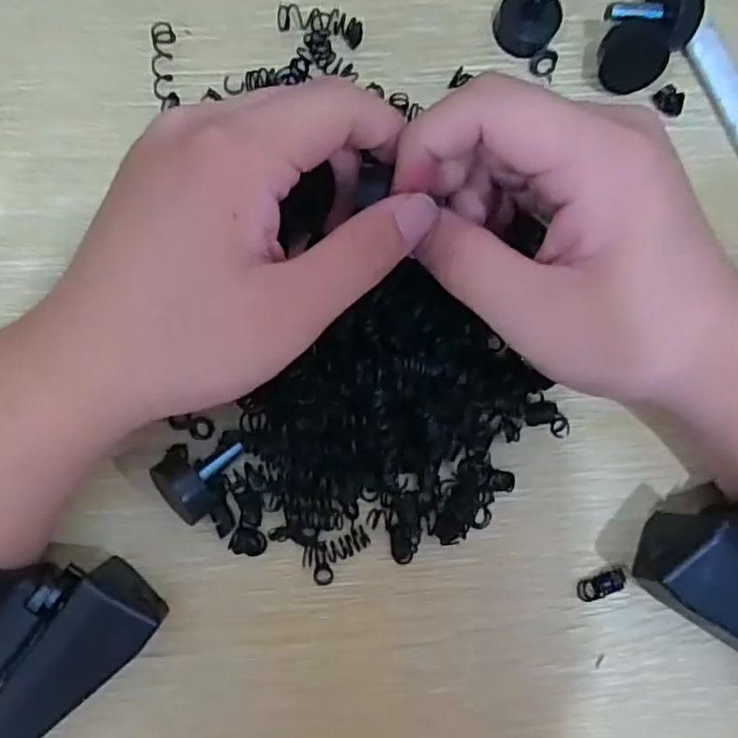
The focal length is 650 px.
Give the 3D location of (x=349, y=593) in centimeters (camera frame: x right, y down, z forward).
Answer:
(-0.8, 8.5, 24.0)

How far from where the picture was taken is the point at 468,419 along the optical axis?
0.25m

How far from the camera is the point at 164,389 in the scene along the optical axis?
187mm

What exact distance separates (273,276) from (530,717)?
19.1 cm

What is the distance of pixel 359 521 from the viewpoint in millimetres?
243

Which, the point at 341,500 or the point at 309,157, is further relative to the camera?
the point at 341,500

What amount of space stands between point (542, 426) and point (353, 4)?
18.7 cm

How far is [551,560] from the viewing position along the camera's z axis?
25.3 cm

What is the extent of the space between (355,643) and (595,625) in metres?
0.09

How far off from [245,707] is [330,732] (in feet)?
0.11

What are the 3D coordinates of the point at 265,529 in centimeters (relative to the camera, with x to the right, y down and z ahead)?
(-3.9, 6.0, 23.8)

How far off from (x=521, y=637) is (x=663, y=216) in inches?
6.23

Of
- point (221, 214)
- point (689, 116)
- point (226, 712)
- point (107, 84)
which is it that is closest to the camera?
point (221, 214)

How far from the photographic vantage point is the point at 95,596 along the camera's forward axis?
19.4 cm

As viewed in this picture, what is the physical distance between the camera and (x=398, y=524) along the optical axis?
24.4cm

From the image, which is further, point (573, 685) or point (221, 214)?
point (573, 685)

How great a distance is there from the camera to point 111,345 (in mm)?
177

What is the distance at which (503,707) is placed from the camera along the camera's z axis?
0.24 m

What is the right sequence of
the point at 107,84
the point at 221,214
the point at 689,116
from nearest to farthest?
the point at 221,214 → the point at 107,84 → the point at 689,116

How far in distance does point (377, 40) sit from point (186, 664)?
257mm

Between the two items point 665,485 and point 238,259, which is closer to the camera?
point 238,259

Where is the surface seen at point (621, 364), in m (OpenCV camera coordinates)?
(0.077, -0.001, 0.206)

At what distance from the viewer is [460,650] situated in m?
0.24
